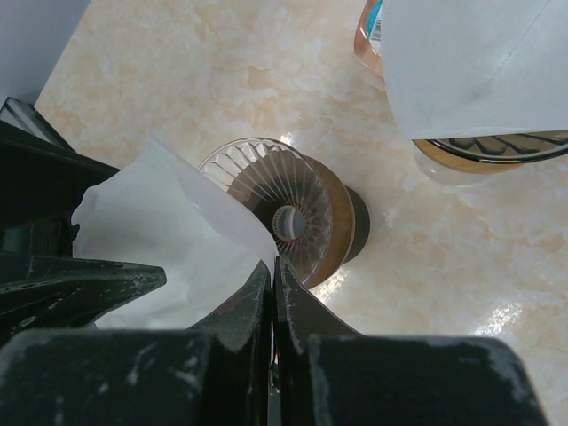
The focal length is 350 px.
Prompt: Can you tell how far the spot at (293, 325) is from the camera?
Response: 7.8 centimeters

Prompt: How far is it from the spot at (209, 142) over to the spot at (293, 325)?
Response: 39.3 centimeters

Prompt: Judging from the image, how far is the spot at (306, 324) from the spot at (176, 103)?
Response: 44.5 centimeters

